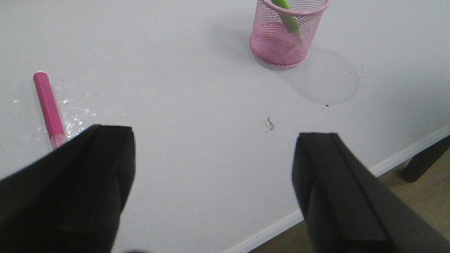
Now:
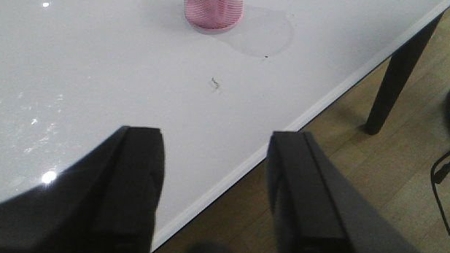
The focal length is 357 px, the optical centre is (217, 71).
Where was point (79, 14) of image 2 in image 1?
[149, 25]
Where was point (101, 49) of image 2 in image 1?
[164, 66]
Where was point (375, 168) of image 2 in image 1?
hidden
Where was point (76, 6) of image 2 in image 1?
[146, 16]
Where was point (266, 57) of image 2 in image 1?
[326, 106]
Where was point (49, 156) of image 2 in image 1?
hidden
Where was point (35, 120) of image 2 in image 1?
hidden
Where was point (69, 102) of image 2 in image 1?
[127, 115]
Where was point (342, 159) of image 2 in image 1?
hidden
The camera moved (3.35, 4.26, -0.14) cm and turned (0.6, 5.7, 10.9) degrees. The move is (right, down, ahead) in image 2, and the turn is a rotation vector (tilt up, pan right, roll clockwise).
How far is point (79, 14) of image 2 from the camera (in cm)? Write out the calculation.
Same point in image 1: (149, 25)
Lens distortion: small
With the camera's turn undone = (149, 25) rotated by (-0.6, -5.7, -10.9) degrees = (104, 45)
Parallax in y = 45 - 14 = 31 px
Pixels from centre = 45 - 71 = -26 px
Depth = (focal length × move down - pixels from centre × move ahead) / parallax = (357 × 4.26 - (-26) × (-0.14)) / 31 = (1520.82 - 3.64) / 31 = 1517.18 / 31 = 48.9 cm
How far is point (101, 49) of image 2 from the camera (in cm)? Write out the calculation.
Same point in image 1: (164, 66)
Lens distortion: small
With the camera's turn undone = (164, 66) rotated by (-0.6, -5.7, -10.9) degrees = (128, 83)
Parallax in y = 83 - 49 = 34 px
Pixels from centre = 83 - 71 = 12 px
Depth = (focal length × move down - pixels from centre × move ahead) / parallax = (357 × 4.26 - 12 × (-0.14)) / 34 = (1520.82 - (-1.68)) / 34 = 1522.5 / 34 = 44.8 cm
